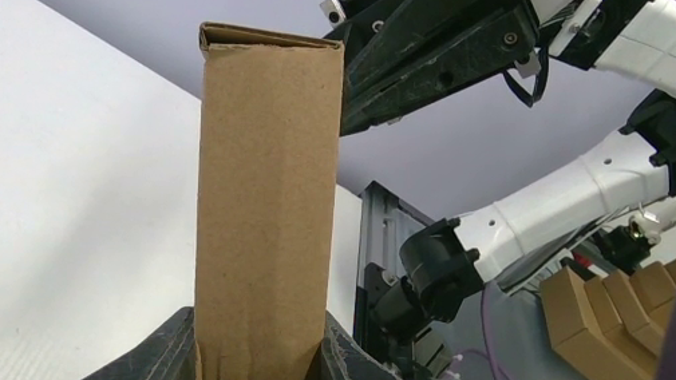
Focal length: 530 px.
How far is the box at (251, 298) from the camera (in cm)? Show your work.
Real span ~ 2.9 cm
Edges: (196, 298), (325, 300)
Span in pixels = sqrt((325 - 196)**2 + (300 - 298)**2) = 129 px
Distance = focal length * real span / span in pixels = 530 * 2.9 / 129 = 11.9 cm
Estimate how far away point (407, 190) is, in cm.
86.8
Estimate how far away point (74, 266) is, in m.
0.469
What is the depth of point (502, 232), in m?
0.532
